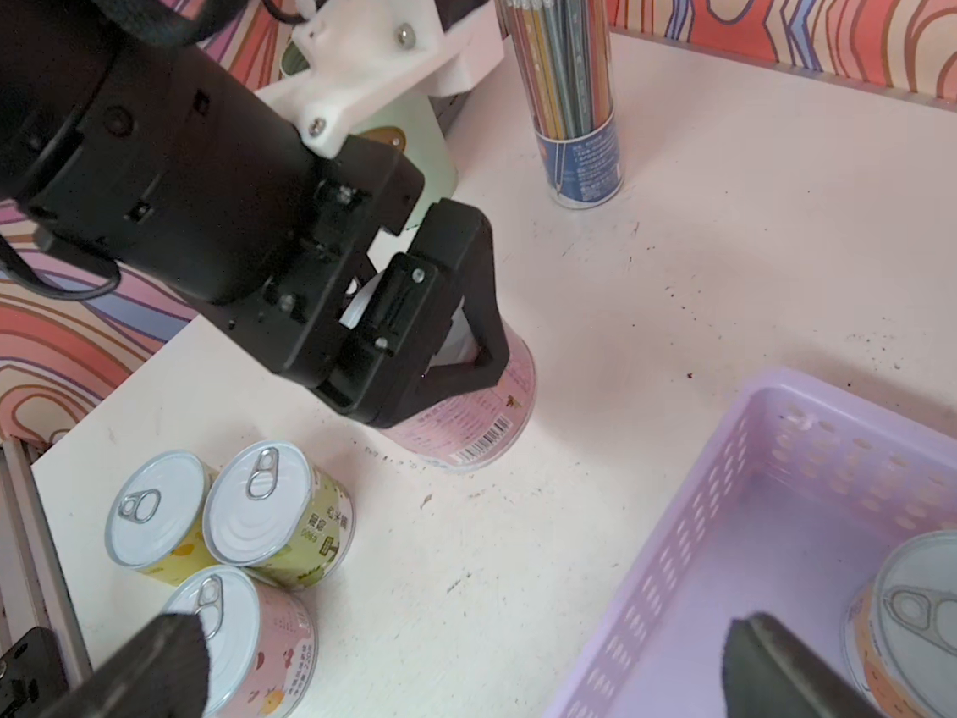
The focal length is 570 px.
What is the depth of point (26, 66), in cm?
11.2
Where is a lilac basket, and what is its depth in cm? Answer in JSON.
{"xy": [820, 478], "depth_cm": 30.8}
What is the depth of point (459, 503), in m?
0.382
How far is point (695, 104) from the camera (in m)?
0.533
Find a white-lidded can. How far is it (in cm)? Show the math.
Location: (155, 517)
Opposite edges: (160, 580), (161, 454)
Apparent size = sqrt((161 - 160)^2 + (580 - 454)^2) = 126 px
Actual size ≈ 7.9 cm
Distance from the camera = focal length * actual size / apparent size = 570 * 7.9 / 126 = 35.7 cm
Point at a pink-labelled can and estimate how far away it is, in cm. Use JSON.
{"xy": [256, 619], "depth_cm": 31.2}
